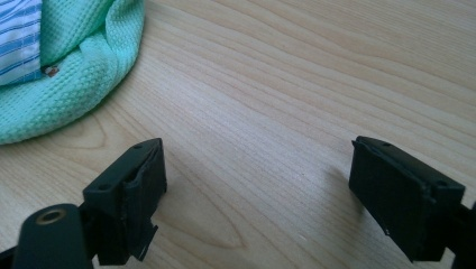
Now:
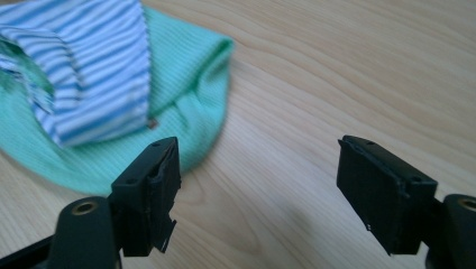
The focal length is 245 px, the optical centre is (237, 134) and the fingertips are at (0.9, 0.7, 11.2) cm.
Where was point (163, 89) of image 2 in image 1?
[63, 31]
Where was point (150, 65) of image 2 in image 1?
[43, 3]
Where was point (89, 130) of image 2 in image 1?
out of view
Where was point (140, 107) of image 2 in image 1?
[30, 48]
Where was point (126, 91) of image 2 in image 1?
[8, 30]
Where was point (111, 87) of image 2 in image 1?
out of view
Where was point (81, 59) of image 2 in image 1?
out of view
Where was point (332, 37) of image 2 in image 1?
out of view
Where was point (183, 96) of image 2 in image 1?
[87, 39]
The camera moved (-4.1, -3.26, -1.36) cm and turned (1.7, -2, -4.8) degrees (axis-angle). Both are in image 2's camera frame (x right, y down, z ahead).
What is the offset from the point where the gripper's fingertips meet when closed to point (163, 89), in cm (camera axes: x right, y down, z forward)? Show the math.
Match in image 1: (63, 31)
Lens distortion: small
Corrected for the turn = (63, 31) rotated by (-1.7, 2, 4.8) degrees = (86, 28)
Parallax in x = 86 - 163 = -77 px
Pixels from centre = 86 - 237 = -151 px
Depth = (focal length * move right - pixels from centre * move ahead) / parallax = (245 * (-4.1) - (-151) * (-1.36)) / (-77) = (-1004.5 - 205.36) / (-77) = -1209.86 / (-77) = 15.7 cm
Right of the camera = (x - centre x) * depth / focal length = (163 - 237) * 15.7 / 245 = -4.7 cm
Down from the camera = (y - centre y) * depth / focal length = (89 - 134) * 15.7 / 245 = -2.9 cm
From the fingertips = (right, down, depth) - fingertips = (-4.7, -2.9, 15.7) - (0.9, 0.7, 11.2) = (-5.6, -3.6, 4.5) cm
Would the fingertips close on that exact spot? no
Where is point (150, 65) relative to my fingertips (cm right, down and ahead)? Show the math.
Match in image 1: (43, 3)
Lens distortion: small
Corrected for the turn = (43, 3) rotated by (-1.7, 2, 4.8) degrees = (70, 1)
Parallax in x = 70 - 150 = -80 px
Pixels from centre = 70 - 237 = -167 px
Depth = (focal length * move right - pixels from centre * move ahead) / parallax = (245 * (-4.1) - (-167) * (-1.36)) / (-80) = (-1004.5 - 227.12) / (-80) = -1231.62 / (-80) = 15.4 cm
Right of the camera = (x - centre x) * depth / focal length = (150 - 237) * 15.4 / 245 = -5.5 cm
Down from the camera = (y - centre y) * depth / focal length = (65 - 134) * 15.4 / 245 = -4.3 cm
From the fingertips = (right, down, depth) - fingertips = (-5.5, -4.3, 15.4) - (0.9, 0.7, 11.2) = (-6.4, -5.0, 4.2) cm
Would the fingertips close on that exact spot? no
